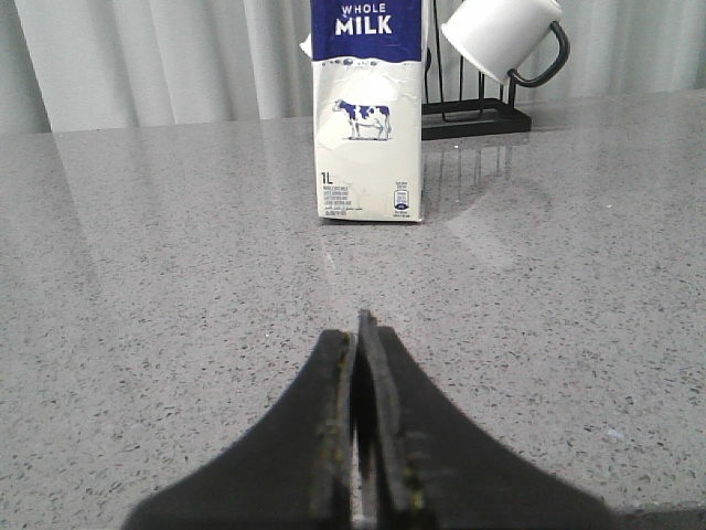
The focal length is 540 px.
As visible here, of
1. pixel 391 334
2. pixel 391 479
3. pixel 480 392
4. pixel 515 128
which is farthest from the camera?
pixel 515 128

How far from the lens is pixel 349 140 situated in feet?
1.189

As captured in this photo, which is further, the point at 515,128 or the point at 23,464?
the point at 515,128

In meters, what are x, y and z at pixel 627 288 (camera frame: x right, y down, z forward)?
(0.145, 0.025, 0.288)

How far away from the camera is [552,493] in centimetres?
6.2

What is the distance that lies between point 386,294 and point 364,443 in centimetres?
20.2

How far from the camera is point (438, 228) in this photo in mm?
378

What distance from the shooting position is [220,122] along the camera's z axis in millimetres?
755

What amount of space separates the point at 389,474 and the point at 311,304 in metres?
0.230

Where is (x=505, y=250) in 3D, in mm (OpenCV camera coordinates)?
(95, 6, 340)

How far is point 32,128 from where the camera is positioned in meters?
0.765

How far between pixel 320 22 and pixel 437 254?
161 millimetres

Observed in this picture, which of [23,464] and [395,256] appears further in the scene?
[395,256]

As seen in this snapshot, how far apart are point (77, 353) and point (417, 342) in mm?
167

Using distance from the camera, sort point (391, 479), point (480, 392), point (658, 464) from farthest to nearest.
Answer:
point (480, 392)
point (658, 464)
point (391, 479)

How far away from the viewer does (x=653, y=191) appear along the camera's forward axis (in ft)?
1.346

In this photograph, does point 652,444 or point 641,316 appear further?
point 641,316

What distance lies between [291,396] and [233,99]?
0.738 meters

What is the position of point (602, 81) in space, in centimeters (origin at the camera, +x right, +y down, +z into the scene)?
(35.0, -22.4, 76.7)

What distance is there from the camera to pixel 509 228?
36.8 centimetres

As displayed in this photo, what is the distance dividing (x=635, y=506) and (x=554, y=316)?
0.356 ft

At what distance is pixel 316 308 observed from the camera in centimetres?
29.2

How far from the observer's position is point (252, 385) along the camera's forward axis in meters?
0.237
